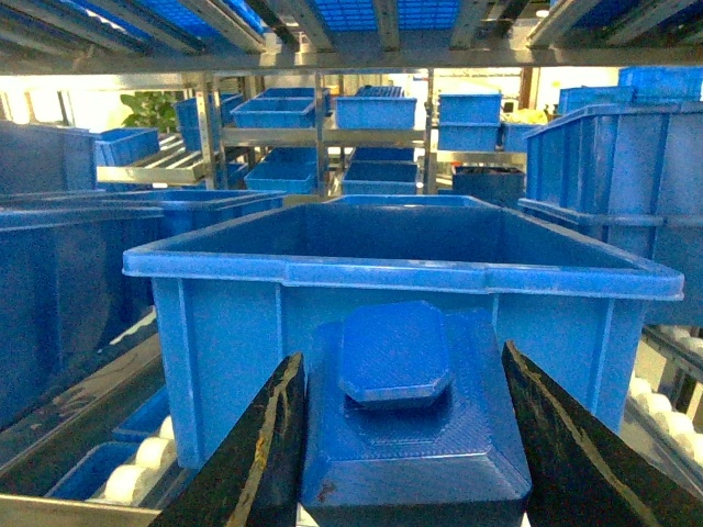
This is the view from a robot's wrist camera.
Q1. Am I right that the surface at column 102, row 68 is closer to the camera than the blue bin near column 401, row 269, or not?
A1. no

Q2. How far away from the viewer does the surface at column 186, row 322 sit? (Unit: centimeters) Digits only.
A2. 29.1

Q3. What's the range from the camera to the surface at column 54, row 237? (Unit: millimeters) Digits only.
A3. 411

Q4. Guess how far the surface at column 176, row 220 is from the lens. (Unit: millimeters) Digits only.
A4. 707

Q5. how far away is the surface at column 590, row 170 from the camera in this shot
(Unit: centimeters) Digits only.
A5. 64.9

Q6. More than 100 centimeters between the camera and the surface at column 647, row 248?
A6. no

